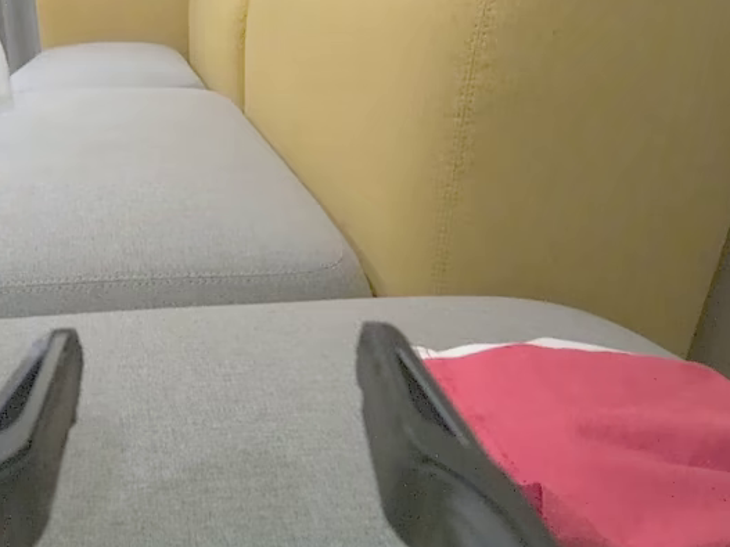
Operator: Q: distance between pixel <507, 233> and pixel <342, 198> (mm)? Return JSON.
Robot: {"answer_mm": 244}
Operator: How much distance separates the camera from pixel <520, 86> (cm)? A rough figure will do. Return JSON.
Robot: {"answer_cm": 60}
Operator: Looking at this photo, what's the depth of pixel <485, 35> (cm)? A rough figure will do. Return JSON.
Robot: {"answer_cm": 59}
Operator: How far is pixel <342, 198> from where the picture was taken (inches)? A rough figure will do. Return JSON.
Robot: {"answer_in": 33}
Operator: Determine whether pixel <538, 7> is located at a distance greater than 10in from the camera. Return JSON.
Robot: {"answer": true}
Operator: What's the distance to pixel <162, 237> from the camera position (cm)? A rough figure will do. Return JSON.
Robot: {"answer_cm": 65}
